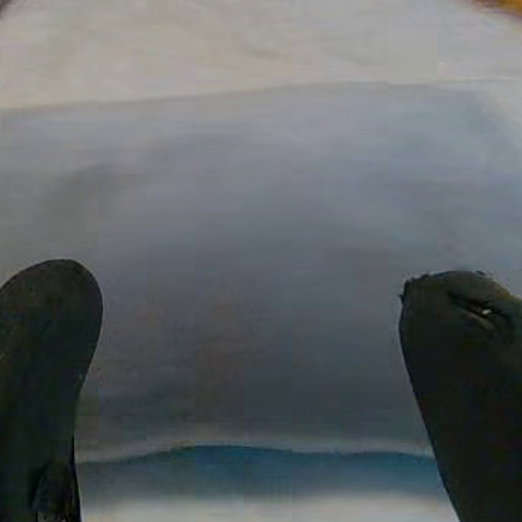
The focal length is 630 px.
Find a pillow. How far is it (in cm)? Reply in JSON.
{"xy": [250, 230], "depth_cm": 25.2}
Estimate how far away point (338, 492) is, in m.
0.309
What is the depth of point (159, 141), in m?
0.290
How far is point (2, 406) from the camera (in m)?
0.064
